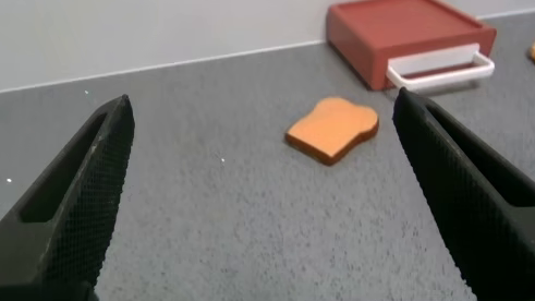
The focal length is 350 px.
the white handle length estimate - 15.7 centimeters
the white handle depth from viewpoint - 55.2 centimeters
